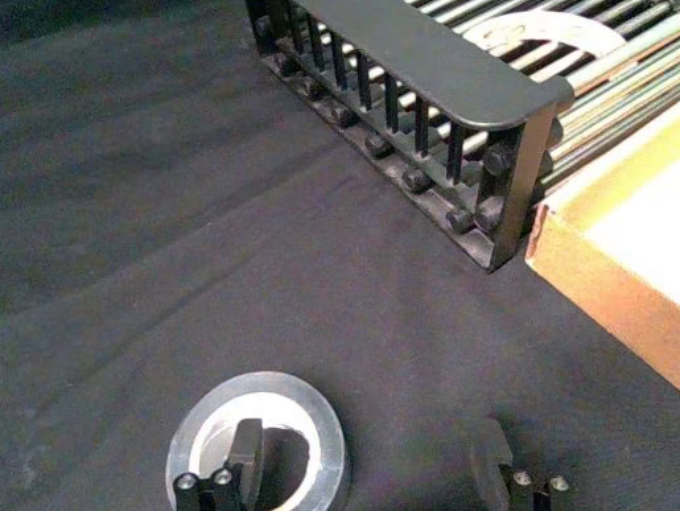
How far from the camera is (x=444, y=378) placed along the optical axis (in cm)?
19.9

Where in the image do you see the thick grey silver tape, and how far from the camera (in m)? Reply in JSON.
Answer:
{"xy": [326, 461], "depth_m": 0.162}

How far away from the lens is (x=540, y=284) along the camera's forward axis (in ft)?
0.718

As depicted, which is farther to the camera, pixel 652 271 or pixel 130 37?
pixel 130 37

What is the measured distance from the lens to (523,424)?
184 millimetres

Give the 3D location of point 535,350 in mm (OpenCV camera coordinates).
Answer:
(77, 37, 200)

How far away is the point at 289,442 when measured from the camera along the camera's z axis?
18.7cm

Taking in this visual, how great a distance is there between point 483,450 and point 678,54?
0.170m

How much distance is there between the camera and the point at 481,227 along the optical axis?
0.719ft

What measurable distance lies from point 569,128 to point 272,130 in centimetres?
16.6

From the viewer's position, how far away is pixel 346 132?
28.6 centimetres

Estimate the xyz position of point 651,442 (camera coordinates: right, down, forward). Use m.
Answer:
(0.108, 0.065, 0.174)

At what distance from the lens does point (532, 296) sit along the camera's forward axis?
21.6 cm

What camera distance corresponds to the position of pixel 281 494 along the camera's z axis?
17.8 centimetres

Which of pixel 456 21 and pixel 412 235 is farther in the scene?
pixel 456 21

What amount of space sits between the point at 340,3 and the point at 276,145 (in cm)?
10.2

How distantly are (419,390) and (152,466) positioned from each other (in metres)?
0.105

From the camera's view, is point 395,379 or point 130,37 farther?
point 130,37
